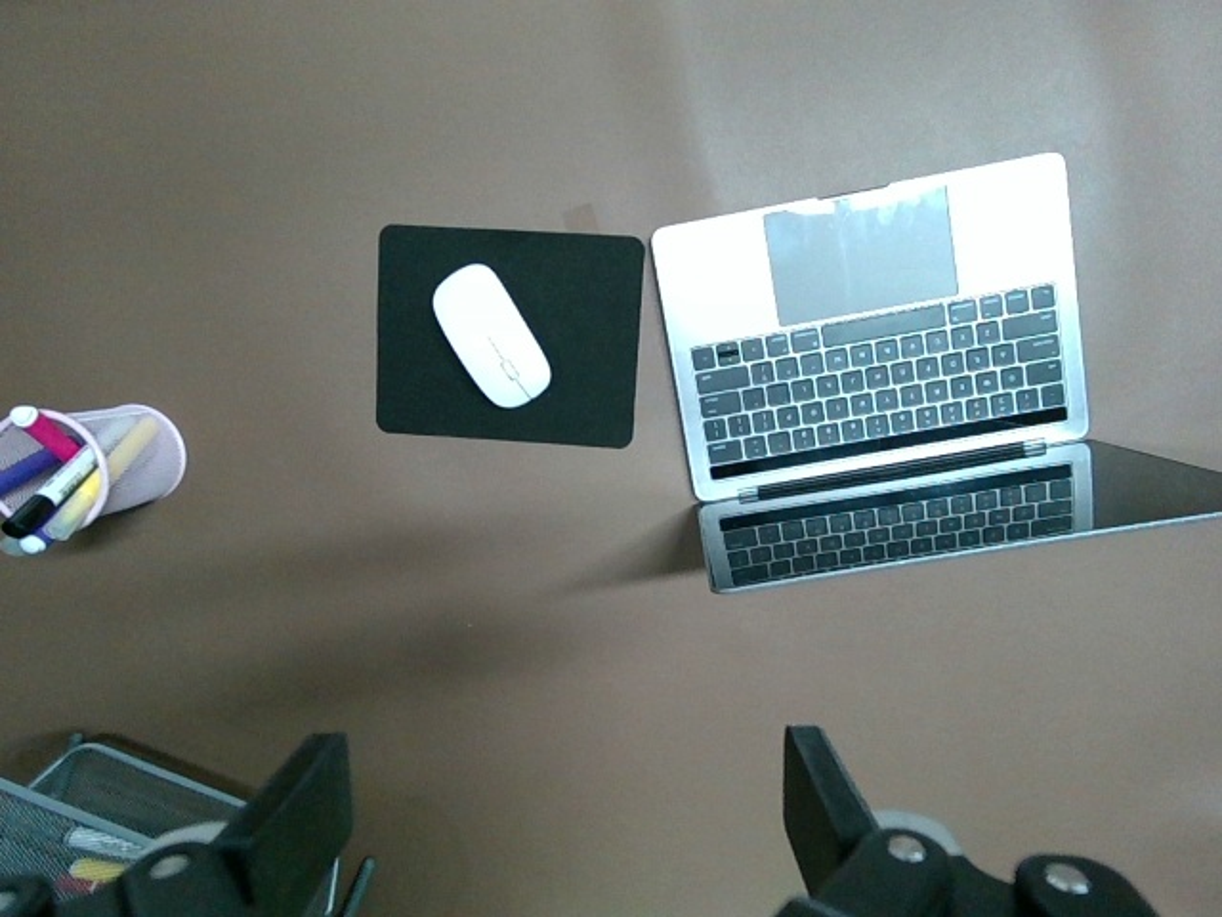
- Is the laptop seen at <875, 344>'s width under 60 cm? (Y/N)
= Y.
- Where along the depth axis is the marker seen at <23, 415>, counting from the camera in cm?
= 49.2
